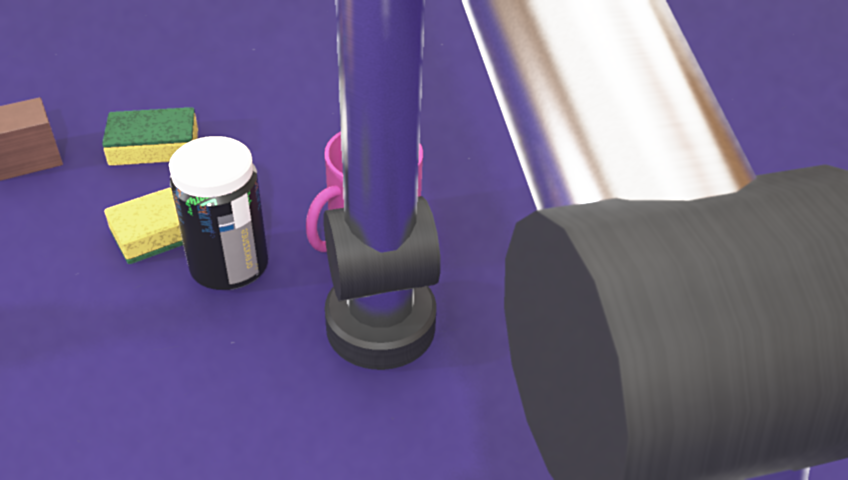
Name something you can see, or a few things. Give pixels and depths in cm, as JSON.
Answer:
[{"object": "sponge", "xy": [148, 135], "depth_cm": 90.2}]

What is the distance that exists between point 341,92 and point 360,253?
134mm

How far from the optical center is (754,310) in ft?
0.580

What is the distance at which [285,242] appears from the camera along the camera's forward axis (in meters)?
0.832

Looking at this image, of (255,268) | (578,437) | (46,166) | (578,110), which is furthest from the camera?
(46,166)

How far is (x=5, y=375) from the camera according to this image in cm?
70.4

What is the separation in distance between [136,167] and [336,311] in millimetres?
333

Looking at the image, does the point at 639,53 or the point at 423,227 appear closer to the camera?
the point at 639,53

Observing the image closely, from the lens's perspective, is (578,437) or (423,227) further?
(423,227)

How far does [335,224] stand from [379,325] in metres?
0.107

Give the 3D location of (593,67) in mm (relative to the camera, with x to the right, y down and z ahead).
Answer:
(45, -45, 221)

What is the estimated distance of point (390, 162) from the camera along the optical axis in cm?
58.9

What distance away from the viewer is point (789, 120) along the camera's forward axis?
3.334 ft

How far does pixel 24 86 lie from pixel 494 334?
66.3 cm

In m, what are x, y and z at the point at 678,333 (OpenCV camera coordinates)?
(0.052, 0.019, 0.172)

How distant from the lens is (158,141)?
896mm

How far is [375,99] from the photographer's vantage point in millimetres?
551

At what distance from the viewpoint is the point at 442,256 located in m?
0.825
